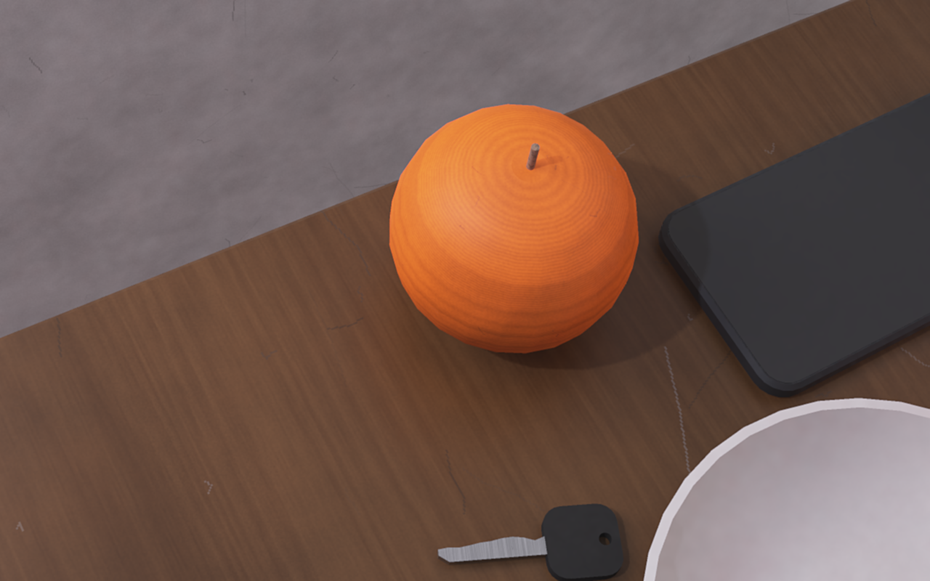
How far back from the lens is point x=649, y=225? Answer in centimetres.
54.3
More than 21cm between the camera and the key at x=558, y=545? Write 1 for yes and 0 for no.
1
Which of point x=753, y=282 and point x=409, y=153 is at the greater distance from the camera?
point x=409, y=153
